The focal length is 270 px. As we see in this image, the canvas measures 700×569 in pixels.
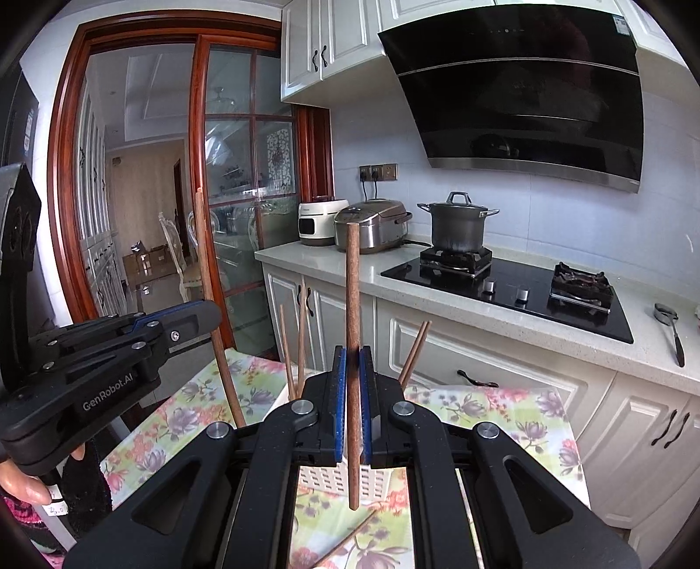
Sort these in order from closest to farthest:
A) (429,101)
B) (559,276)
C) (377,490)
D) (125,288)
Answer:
(377,490) → (559,276) → (429,101) → (125,288)

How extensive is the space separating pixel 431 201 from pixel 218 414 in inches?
47.76

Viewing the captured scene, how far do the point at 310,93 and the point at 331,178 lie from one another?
589mm

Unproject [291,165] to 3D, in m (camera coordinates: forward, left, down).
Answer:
(1.561, 0.386, -0.787)

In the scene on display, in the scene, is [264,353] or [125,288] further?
[125,288]

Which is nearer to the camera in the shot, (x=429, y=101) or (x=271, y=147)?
(x=429, y=101)

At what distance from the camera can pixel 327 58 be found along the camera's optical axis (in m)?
0.896

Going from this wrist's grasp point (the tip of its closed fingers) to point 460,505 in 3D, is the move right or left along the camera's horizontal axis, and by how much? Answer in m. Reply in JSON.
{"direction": "right", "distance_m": 0.022}

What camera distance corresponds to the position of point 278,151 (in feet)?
4.815

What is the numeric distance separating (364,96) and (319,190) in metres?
0.672

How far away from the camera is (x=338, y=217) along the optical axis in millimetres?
1156

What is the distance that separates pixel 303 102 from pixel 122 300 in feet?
9.854

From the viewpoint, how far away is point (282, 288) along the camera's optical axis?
4.210ft

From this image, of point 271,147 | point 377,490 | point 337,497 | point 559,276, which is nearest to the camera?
point 377,490

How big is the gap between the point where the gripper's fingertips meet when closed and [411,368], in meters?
0.185

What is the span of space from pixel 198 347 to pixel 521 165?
245.6cm

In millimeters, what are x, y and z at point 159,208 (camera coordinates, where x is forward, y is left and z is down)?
(4277, 3915, -1644)

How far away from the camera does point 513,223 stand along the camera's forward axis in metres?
0.969

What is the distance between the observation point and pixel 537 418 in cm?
37.7

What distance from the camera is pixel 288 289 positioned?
1.244 metres

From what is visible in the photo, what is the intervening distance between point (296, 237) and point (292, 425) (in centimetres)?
173.6

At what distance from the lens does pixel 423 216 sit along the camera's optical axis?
4.182 feet

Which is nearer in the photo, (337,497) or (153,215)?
(337,497)

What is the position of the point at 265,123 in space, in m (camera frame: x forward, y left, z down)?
(1.326, 0.514, -0.985)

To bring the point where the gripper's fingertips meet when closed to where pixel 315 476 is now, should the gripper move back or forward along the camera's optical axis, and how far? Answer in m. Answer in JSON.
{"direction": "forward", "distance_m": 0.156}

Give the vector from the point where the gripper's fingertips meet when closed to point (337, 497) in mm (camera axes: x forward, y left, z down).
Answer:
(166, 21, 256)

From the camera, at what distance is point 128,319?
0.390ft
